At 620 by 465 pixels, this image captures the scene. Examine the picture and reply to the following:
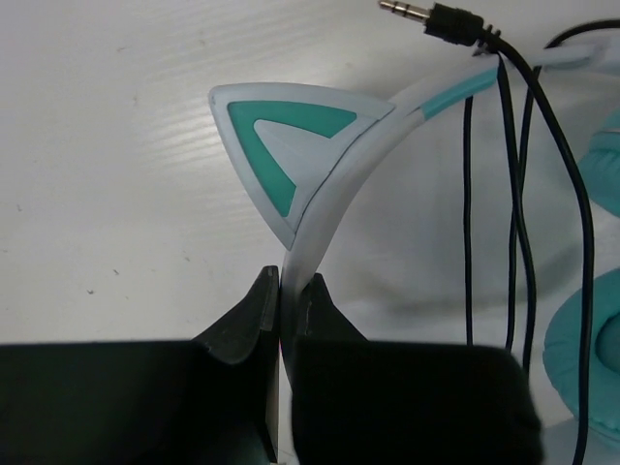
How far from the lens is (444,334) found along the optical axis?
0.239 metres

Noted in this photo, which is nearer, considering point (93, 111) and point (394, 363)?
point (394, 363)

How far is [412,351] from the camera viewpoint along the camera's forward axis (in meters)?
0.035

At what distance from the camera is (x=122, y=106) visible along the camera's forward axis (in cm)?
21.3

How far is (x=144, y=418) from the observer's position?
31mm

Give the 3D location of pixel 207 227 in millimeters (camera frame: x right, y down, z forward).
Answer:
(-62, -5, 231)

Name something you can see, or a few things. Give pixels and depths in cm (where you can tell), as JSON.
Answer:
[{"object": "cat ear", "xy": [280, 136], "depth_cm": 11.2}, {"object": "plug", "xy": [407, 11]}]

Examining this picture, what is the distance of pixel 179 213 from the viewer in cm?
23.0

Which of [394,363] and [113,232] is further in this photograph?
[113,232]

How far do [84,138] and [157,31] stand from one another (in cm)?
7.5

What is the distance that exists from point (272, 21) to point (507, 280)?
7.64 inches

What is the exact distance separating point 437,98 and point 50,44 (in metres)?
0.215

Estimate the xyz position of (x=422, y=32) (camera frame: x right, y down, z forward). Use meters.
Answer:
(0.056, -0.101, 0.188)

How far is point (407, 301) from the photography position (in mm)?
234

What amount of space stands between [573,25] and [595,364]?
15.7cm

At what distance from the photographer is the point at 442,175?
0.685ft

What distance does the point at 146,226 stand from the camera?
0.769 feet

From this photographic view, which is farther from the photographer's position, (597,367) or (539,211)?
(539,211)
